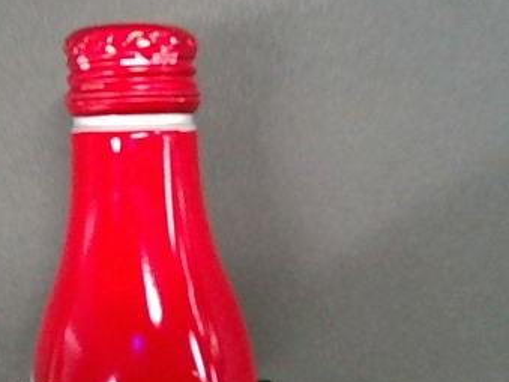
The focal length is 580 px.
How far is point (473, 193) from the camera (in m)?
0.160
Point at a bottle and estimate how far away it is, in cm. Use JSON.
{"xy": [141, 378], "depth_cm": 10.9}
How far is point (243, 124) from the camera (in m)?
0.155
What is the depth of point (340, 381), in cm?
16.5
